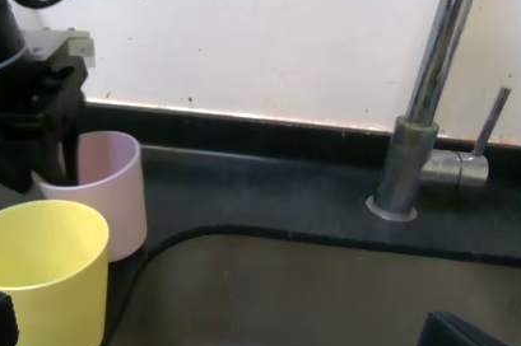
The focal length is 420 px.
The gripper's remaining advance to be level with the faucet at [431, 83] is 29.0cm.
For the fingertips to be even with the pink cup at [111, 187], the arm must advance 18.1cm.
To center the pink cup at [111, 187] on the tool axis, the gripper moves 7.7cm left and 6.7cm down.
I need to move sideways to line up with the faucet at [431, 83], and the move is 18.0cm right.
